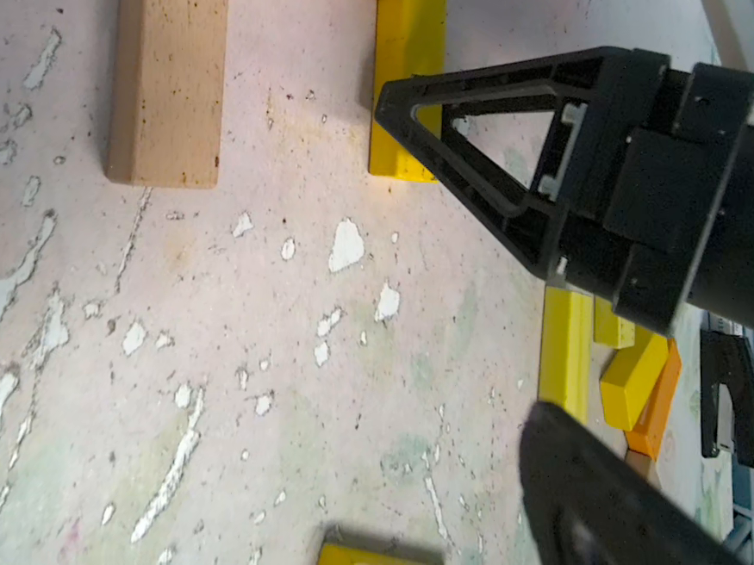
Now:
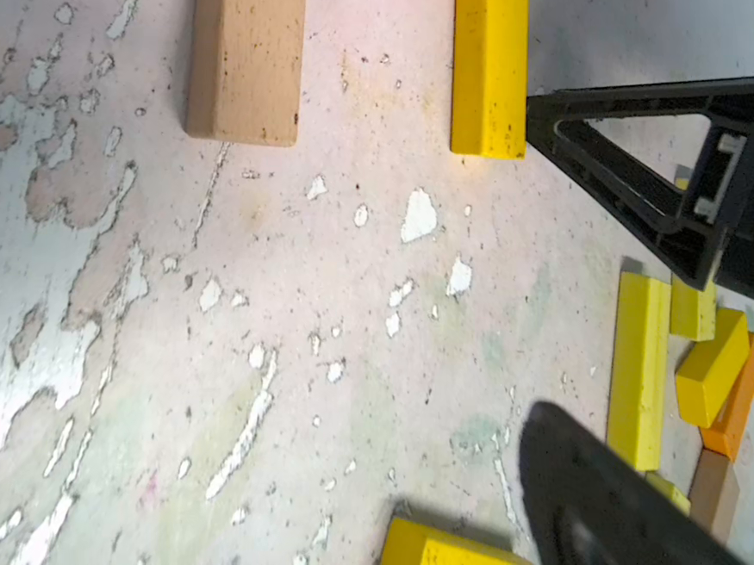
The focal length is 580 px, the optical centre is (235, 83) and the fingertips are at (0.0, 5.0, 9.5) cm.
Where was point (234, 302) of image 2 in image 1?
[159, 343]
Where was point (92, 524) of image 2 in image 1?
out of view
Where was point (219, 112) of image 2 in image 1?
[137, 159]
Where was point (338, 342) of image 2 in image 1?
[266, 375]
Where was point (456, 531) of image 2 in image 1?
[387, 551]
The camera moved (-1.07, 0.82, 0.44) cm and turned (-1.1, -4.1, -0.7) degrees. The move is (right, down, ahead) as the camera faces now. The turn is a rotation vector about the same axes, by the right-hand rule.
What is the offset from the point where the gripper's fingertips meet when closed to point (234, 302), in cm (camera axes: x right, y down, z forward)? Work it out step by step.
Match in image 1: (159, 343)
Lens distortion: small
Corrected for the turn = (159, 343) rotated by (1.1, 4.1, 0.7) degrees = (198, 327)
Parallax in x = 198 − 234 = -36 px
Pixels from centre = 198 − 235 = -37 px
Depth = (focal length × move right − pixels from centre × move ahead) ÷ parallax = (580 × (-1.07) − (-37) × 0.44) ÷ (-36) = (-620.6 − (-16.28)) ÷ (-36) = -604.32 ÷ (-36) = 16.8 cm
Right of the camera ≈ 0.0 cm
Down from the camera ≈ 5.9 cm
Offset = (right, down, depth) − fingertips = (0.0, 5.9, 16.8) − (0.0, 5.0, 9.5) = (0.0, 0.9, 7.3) cm
Is that point where the fingertips would close? no
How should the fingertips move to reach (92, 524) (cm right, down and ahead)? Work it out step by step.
Match in image 1: out of view, so can't triangulate
Depth by eye ≈ 13.9 cm
Right of the camera ≈ -3.4 cm
Down from the camera ≈ 9.9 cm
Offset = (right, down, depth) − fingertips = (-3.4, 9.9, 13.9) − (0.0, 5.0, 9.5) = (-3.4, 4.9, 4.4) cm
Is that point where the fingertips would close? no
